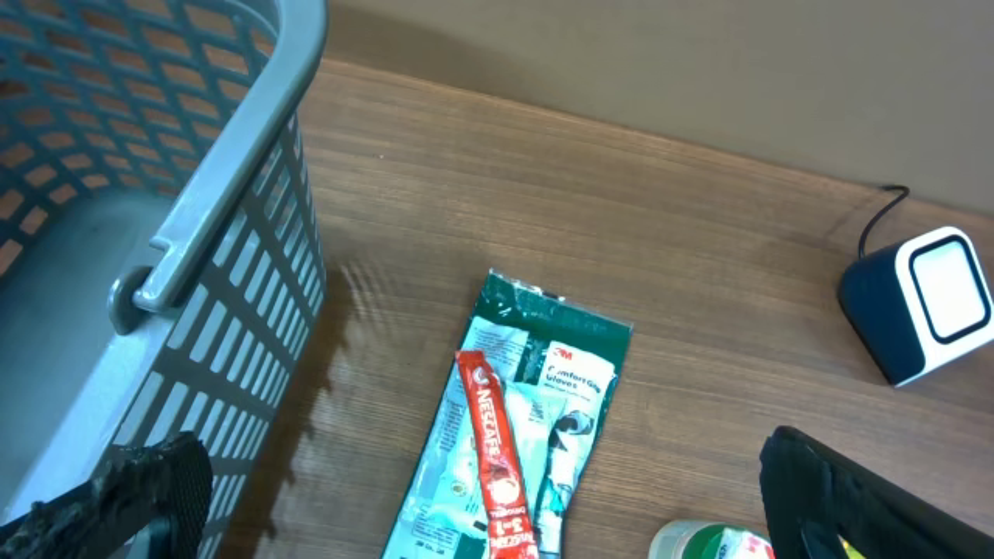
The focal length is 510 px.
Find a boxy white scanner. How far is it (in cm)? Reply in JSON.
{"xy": [920, 303], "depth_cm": 41.9}
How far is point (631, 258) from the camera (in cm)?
49.1
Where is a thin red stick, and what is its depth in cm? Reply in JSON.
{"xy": [497, 465], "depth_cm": 36.0}
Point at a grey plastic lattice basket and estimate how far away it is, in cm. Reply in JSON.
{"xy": [140, 185], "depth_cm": 44.8}
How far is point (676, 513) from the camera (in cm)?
40.5
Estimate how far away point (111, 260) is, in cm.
42.7
